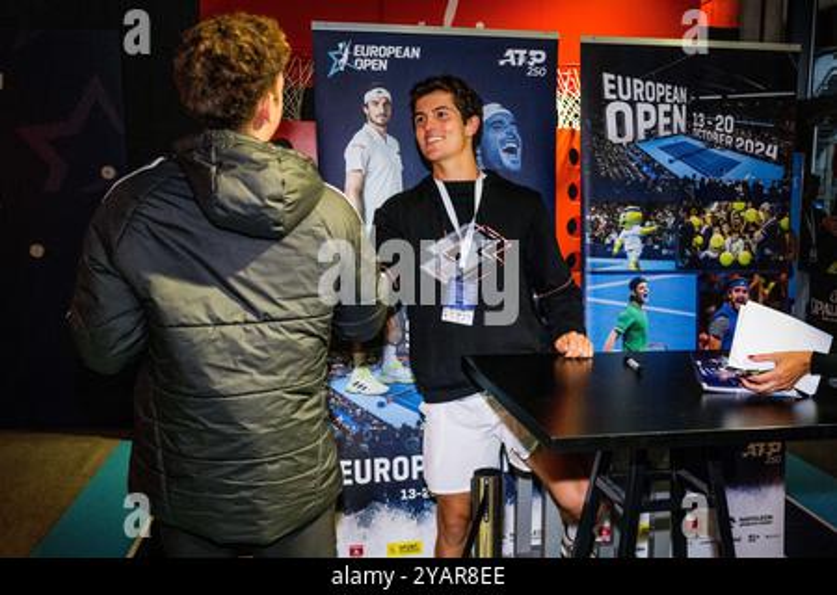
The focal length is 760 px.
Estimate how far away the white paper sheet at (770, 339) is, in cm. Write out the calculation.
Edge pixels: (737, 317), (829, 351)
Actual size ≈ 23.5 cm
Size in the image = sqrt((829 - 737)^2 + (351 - 317)^2) = 98 px
Depth = focal length * actual size / size in the image = 760 * 23.5 / 98 = 182.2 cm
